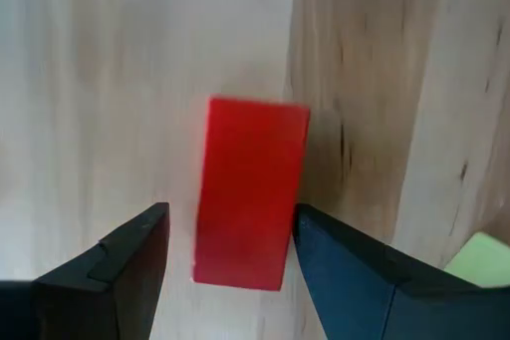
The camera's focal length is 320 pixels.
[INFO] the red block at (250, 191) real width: 3 cm
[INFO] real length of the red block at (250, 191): 6 cm
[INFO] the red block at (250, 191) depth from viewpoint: 9 cm
